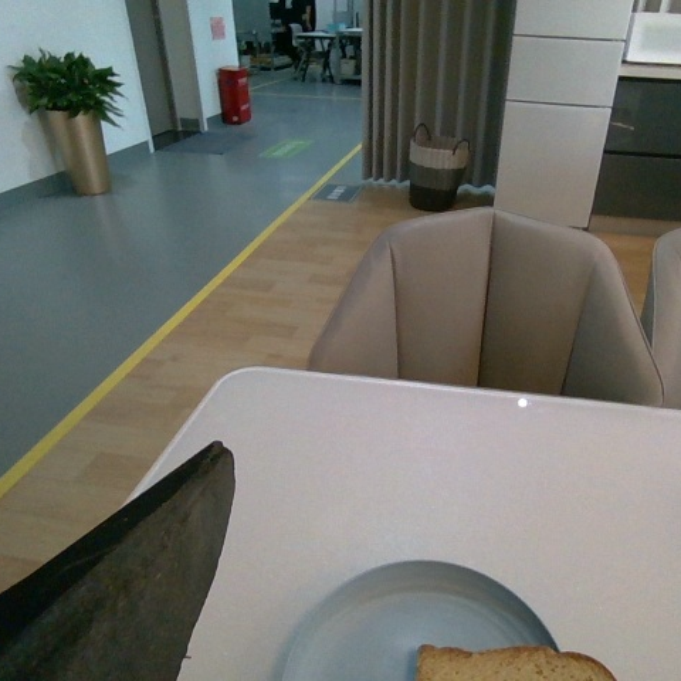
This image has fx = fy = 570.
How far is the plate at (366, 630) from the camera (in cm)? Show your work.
Real span ≈ 17.9 cm
Edge pixels: (293, 645), (516, 597)
Apparent span = √((516 - 293)² + (645 - 597)²) = 228 px
Depth = focal length × real span / apparent span = 570 × 17.9 / 228 = 44.8 cm
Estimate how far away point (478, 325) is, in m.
0.84
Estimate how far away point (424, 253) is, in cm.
79.9
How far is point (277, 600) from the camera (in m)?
0.47
